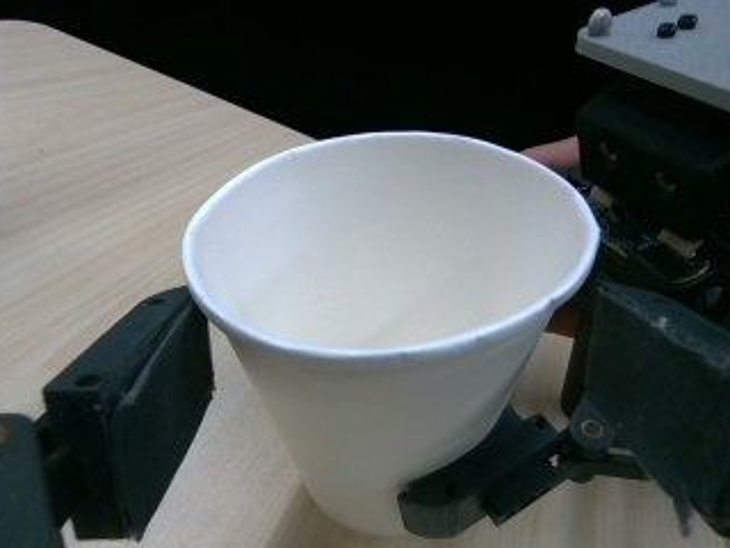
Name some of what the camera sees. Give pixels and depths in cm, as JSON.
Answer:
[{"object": "cup", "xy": [382, 263], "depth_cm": 12.8}]

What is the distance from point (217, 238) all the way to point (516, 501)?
0.09m

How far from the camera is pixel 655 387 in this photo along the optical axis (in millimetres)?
71

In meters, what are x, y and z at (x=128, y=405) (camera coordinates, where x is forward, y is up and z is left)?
(0.065, -0.017, 0.031)

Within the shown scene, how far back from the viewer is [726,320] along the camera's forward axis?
0.13 meters

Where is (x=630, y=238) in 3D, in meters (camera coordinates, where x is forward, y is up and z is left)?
(0.149, 0.011, -0.080)

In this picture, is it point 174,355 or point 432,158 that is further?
point 432,158

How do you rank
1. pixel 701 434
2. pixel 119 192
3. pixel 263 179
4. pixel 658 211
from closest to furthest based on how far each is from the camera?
pixel 701 434
pixel 263 179
pixel 658 211
pixel 119 192

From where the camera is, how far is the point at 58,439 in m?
0.06

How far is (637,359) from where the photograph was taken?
0.243 ft

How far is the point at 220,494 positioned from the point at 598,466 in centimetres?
11.3

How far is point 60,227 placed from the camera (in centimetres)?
23.8

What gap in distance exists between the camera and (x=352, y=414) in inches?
3.56

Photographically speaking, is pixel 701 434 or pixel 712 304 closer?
pixel 701 434

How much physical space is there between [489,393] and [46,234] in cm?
22.6

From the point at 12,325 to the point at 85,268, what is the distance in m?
0.04

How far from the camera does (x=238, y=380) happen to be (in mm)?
196

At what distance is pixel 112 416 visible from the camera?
0.202 feet
